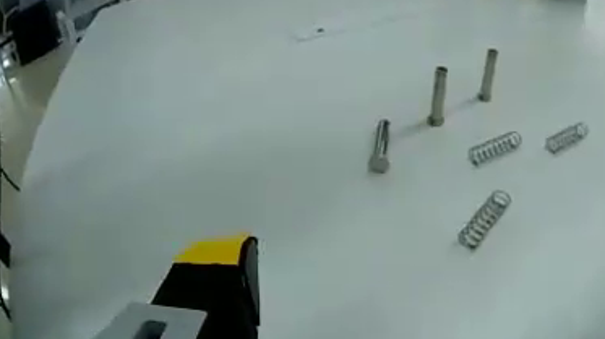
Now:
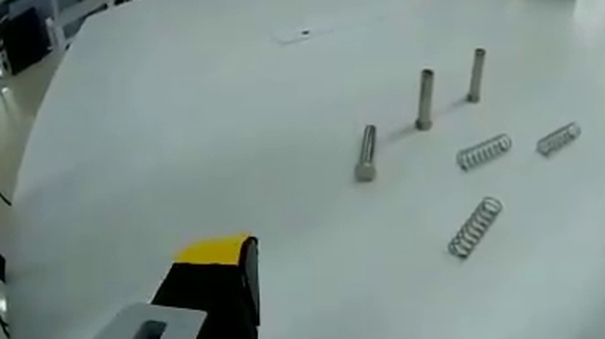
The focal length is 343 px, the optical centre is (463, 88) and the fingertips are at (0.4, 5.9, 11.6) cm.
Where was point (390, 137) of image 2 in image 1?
[403, 132]
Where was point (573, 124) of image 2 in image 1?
[581, 123]
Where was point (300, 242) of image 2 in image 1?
[309, 234]
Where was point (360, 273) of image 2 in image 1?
[369, 263]
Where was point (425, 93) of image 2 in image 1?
[439, 90]
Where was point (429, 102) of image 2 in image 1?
[441, 100]
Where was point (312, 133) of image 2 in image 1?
[325, 127]
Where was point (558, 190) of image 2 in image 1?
[566, 187]
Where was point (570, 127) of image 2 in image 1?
[578, 126]
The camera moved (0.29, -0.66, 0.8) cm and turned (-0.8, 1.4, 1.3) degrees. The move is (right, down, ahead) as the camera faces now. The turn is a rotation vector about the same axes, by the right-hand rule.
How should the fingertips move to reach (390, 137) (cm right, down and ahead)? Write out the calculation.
In image 1: (403, 132)
Lens distortion: small
Corrected for the turn = (403, 132) rotated by (0.8, -1.4, -1.3) degrees = (395, 129)
Disparity in y = 129 − 137 = -8 px, too small to triangulate
Depth ≈ 30.9 cm
Right of the camera ≈ -6.7 cm
Down from the camera ≈ 4.5 cm
Offset = (right, down, depth) − fingertips = (-6.7, 4.5, 30.9) − (0.4, 5.9, 11.6) = (-7.1, -1.4, 19.3) cm
Between the fingers? no
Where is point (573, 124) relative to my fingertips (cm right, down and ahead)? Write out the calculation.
In image 1: (581, 123)
Lens distortion: small
Corrected for the turn = (581, 123) rotated by (0.8, -1.4, -1.3) degrees = (572, 115)
Disparity in y = 115 − 124 = -9 px, too small to triangulate
Depth ≈ 33.9 cm
Right of the camera ≈ 11.3 cm
Down from the camera ≈ 3.7 cm
Offset = (right, down, depth) − fingertips = (11.3, 3.7, 33.9) − (0.4, 5.9, 11.6) = (10.9, -2.2, 22.3) cm
Between the fingers? no
